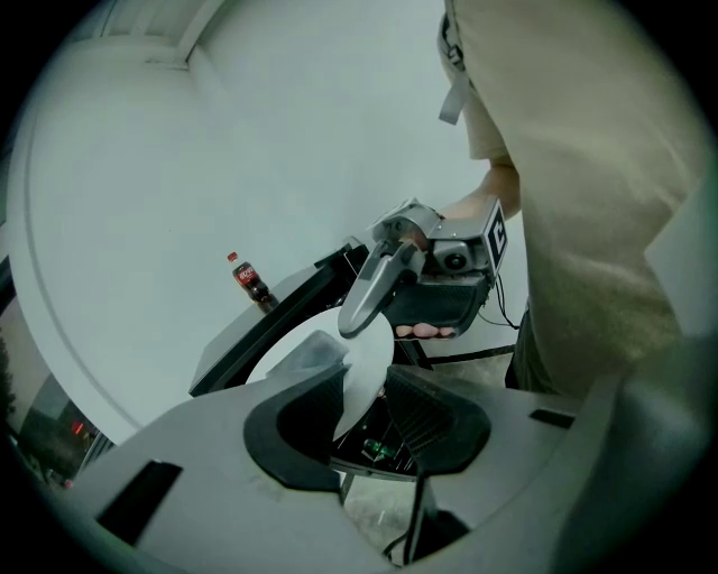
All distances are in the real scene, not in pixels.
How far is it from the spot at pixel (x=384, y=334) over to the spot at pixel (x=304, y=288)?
Somewhere around 22.2 centimeters.
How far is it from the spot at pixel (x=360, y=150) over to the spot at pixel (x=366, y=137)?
Somewhere around 5.2 centimeters.
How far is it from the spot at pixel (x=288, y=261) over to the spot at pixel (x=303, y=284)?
Somewhere around 48.0 centimeters.
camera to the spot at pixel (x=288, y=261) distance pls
72.0 centimeters.
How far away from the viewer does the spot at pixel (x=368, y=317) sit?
The camera is 14.2 centimeters from the spot at pixel (x=368, y=317).
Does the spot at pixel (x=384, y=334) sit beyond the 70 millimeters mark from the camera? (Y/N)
Y
